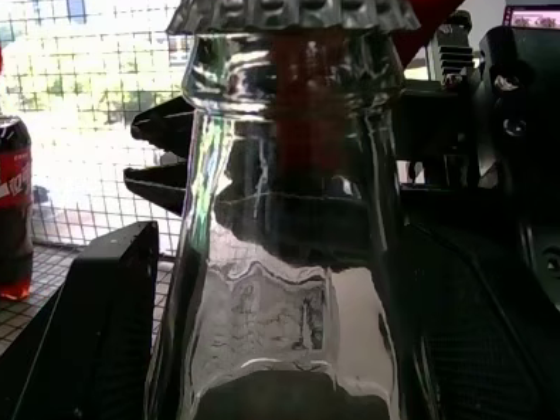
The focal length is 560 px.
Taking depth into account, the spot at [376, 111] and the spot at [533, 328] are 3.2 centimetres apart.
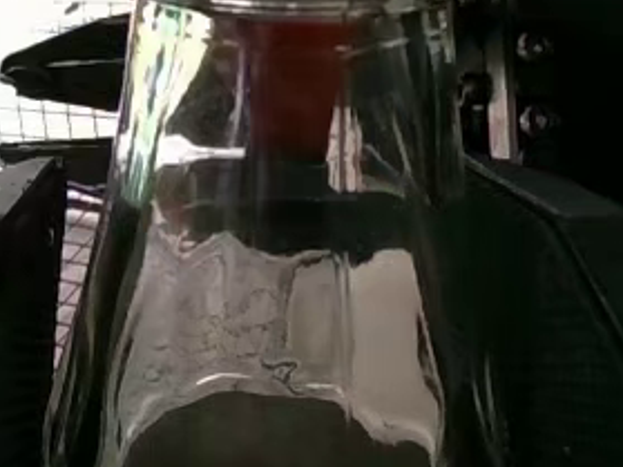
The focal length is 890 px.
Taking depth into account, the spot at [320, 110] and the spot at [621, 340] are 2.9 centimetres apart.
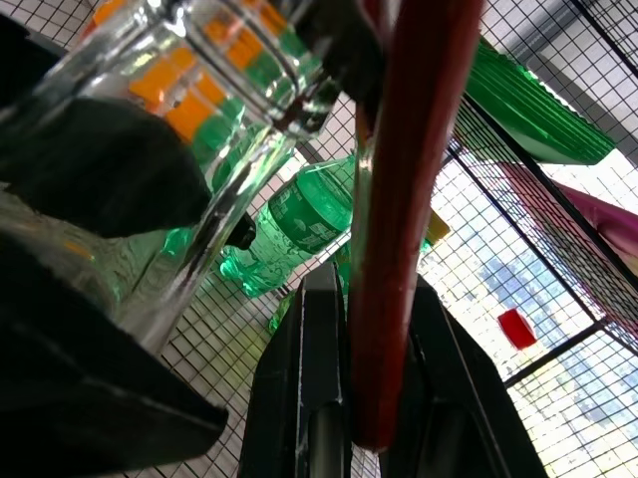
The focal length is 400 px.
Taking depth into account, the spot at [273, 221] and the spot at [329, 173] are 5.6 centimetres apart.
